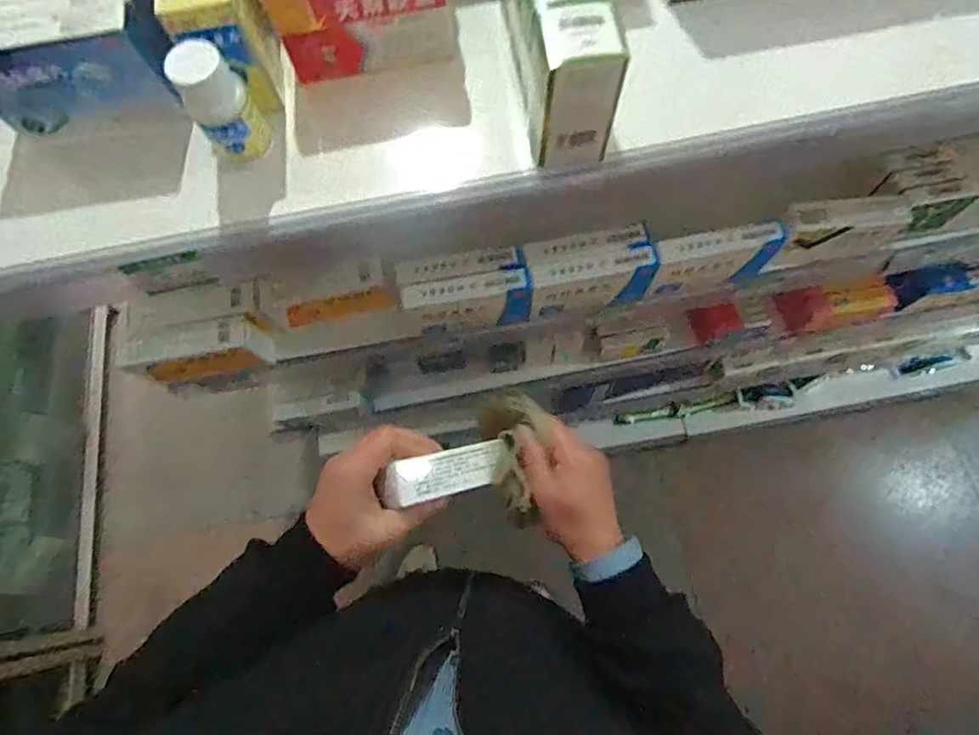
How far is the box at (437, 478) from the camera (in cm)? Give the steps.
Edges: (377, 490), (514, 456)
Real size ≈ 11.5 cm
Size in the image = √((514 − 377)² + (490 − 456)²) = 141 px
Focal length ≈ 540 px
Distance from the camera = focal length × real size ÷ size in the image = 540 × 11.5 ÷ 141 = 44.0 cm
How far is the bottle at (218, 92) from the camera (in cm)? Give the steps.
Edges: (181, 41), (252, 160)
Real size ≈ 9.9 cm
Size in the image = √((252 − 181)² + (160 − 41)²) = 139 px
Distance from the camera = focal length × real size ÷ size in the image = 540 × 9.9 ÷ 139 = 38.5 cm
